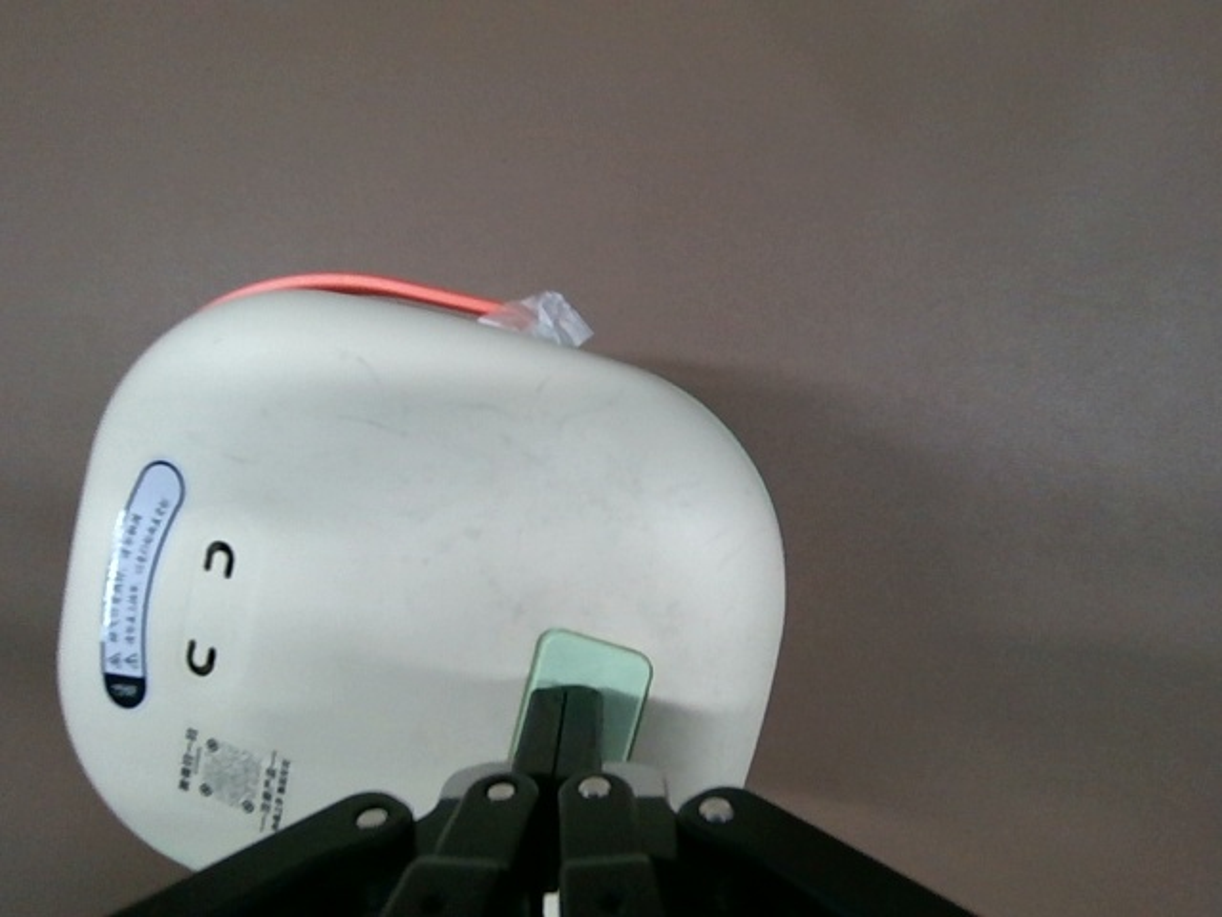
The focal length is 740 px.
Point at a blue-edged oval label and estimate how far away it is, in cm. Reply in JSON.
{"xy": [155, 501], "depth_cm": 17.3}
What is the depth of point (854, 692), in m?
0.33
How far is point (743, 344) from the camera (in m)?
0.33
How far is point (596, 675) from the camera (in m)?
0.16
